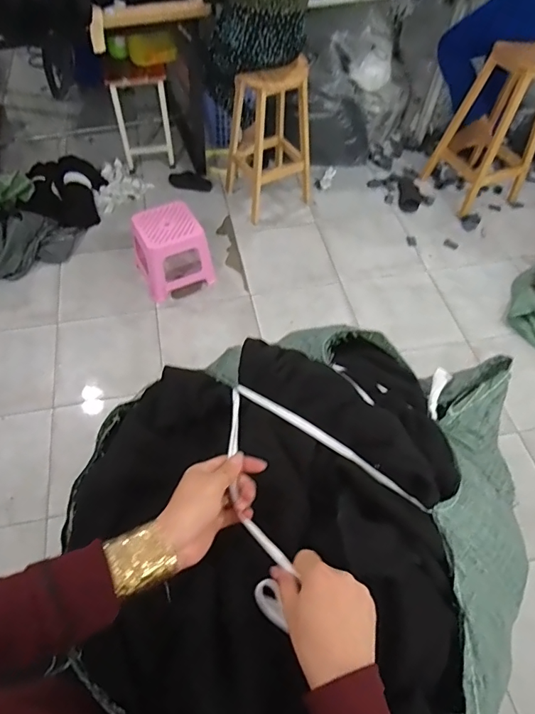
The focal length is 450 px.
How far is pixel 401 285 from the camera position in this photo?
2.00 meters

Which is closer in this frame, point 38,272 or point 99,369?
point 99,369

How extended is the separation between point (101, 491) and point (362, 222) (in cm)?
203.9

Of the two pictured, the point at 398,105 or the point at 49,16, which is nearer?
the point at 49,16

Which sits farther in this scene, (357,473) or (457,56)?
(457,56)

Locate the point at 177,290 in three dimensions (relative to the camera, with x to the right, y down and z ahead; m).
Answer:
(-0.373, -0.274, 1.866)

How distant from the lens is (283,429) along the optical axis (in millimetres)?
522

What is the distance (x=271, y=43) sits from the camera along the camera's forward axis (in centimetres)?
163.0

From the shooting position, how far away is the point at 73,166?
7.011 ft

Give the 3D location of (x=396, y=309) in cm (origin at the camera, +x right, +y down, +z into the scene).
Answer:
(53.8, -19.6, 192.0)

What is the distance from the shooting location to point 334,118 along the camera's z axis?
7.256 ft

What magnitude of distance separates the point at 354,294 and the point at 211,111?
117.6 cm

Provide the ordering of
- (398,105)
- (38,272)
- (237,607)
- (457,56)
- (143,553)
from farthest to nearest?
1. (398,105)
2. (457,56)
3. (38,272)
4. (237,607)
5. (143,553)

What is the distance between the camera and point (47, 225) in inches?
76.85

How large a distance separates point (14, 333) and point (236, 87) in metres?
1.31

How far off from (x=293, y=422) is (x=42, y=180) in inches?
81.48

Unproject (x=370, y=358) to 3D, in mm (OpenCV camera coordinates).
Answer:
(140, 3, 621)

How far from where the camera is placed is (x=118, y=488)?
1.442 feet

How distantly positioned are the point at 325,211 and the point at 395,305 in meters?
0.64

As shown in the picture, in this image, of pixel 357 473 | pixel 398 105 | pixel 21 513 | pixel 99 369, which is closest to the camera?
pixel 357 473

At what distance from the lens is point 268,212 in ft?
7.22

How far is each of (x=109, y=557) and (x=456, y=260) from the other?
81.08 inches

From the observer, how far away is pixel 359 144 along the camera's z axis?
232.4 cm
